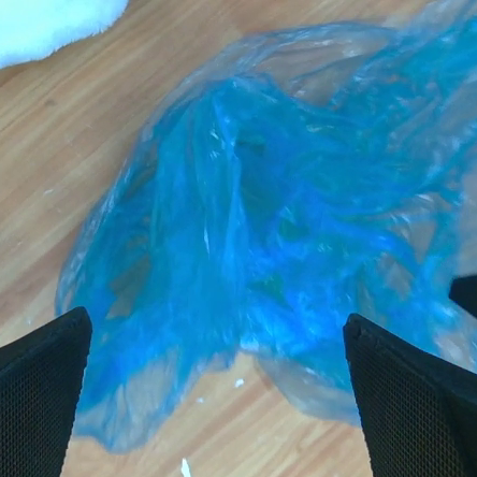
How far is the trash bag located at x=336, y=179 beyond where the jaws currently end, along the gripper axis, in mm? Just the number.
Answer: 105
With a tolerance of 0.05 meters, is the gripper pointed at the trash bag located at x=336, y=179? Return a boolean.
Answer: False
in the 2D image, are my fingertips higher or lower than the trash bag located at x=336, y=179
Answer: Lower
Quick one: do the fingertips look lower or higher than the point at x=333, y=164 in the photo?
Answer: Lower
